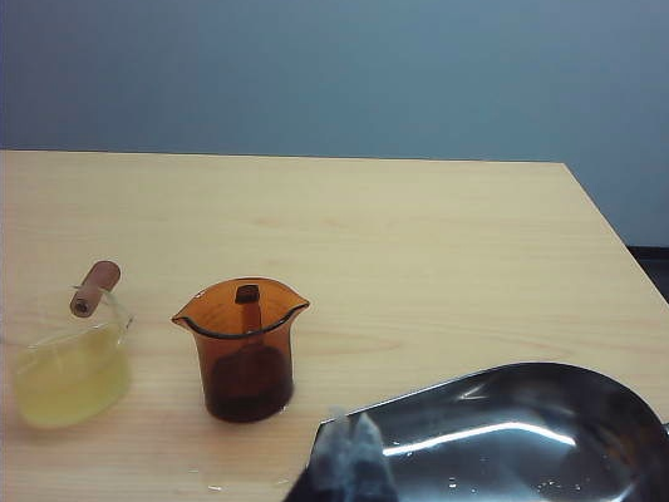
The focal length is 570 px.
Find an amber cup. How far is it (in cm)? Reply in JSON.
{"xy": [245, 347], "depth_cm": 29.8}
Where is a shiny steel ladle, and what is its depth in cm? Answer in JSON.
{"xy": [550, 441], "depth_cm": 28.2}
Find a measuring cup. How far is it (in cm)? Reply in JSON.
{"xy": [72, 357], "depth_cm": 32.0}
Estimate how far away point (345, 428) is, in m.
0.283
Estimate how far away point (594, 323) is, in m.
0.421
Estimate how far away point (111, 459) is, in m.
0.296
